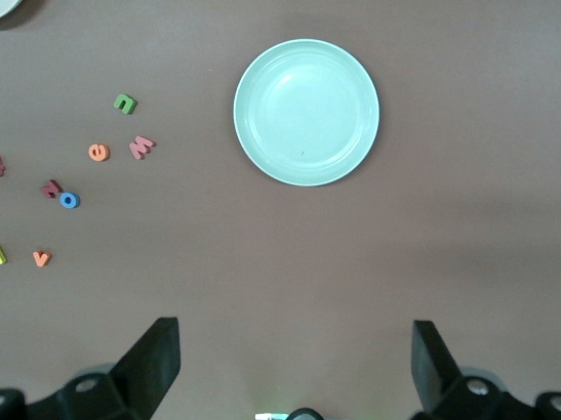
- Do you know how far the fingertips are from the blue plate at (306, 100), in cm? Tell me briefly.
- From the end effector fingertips to the blue plate at (306, 100) it is 43.2 centimetres.
